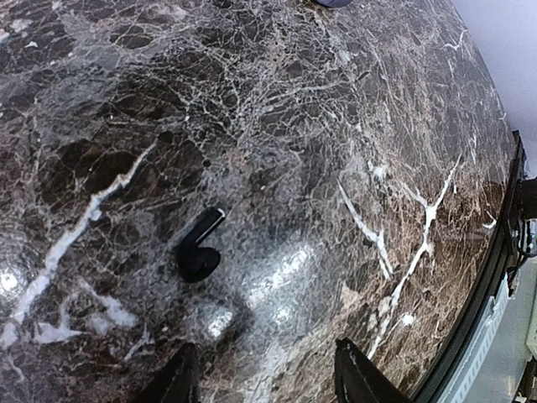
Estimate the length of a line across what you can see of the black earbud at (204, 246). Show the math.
Physical size ≈ 1.7 cm
Edge pixels: (187, 233), (220, 258)
Size in the image = √((220 - 187)² + (258 - 233)²) = 41 px
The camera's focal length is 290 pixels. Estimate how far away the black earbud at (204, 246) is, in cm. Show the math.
Distance from the camera = focal length · physical size / size in the image = 290 · 1.7 / 41 = 12.0 cm
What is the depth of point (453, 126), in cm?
23.9
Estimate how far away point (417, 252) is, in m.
0.18
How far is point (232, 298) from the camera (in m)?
0.12
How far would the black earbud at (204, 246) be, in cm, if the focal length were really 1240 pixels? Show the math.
Distance from the camera = focal length · physical size / size in the image = 1240 · 1.7 / 41 = 51.4 cm
